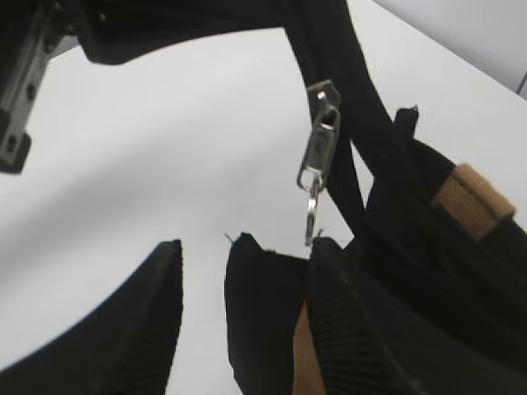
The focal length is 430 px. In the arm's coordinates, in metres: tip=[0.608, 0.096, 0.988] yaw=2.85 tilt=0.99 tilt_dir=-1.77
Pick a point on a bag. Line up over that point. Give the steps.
Bag: at (262, 324)
Spot straight below the gripper: (263, 331)
Error right in the picture ≈ -0.001 m
Error up in the picture ≈ 0.003 m
Picture right, in the arm's axes = (cos(yaw), sin(yaw)) = (cos(2.85), sin(2.85)) = (-0.958, 0.287)
Picture up, in the arm's axes = (-sin(yaw), cos(yaw)) = (-0.287, -0.958)
Move = error right × picture right + error up × picture up = -0.001 × (-0.958, 0.287) + 0.003 × (-0.287, -0.958) = (0.000, -0.003) m
New position = tip + move = (0.608, 0.096) + (0.000, -0.003) = (0.608, 0.093) m
Distance to move = √(0.000² + (-0.003)²) = 0.003 m
Already lined up (within 0.02 m)? 0.003 < 0.02, so yes
